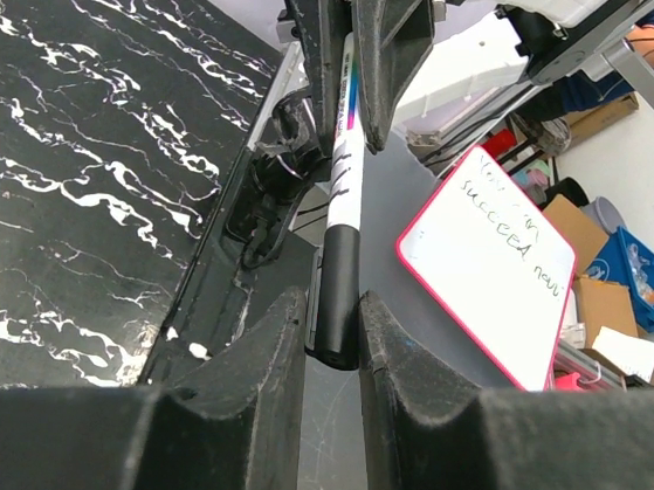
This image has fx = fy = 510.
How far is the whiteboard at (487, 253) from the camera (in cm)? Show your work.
Real size ≈ 30.7 cm
Edges: (433, 195), (558, 331)
Size in pixels = √((558 - 433)² + (331 - 195)²) = 185 px
Depth = focal length × real size / size in pixels = 510 × 30.7 / 185 = 84.6 cm
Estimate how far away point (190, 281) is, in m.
0.488
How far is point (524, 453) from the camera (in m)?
0.030
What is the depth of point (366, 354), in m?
0.099
